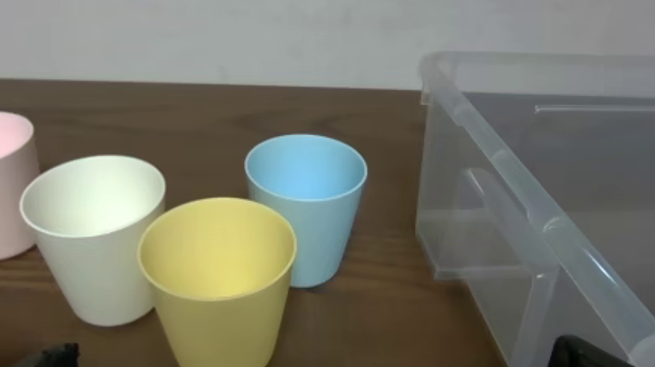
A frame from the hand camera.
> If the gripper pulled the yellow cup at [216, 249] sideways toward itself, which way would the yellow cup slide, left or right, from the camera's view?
Right.
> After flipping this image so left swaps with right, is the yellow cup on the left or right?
Right.
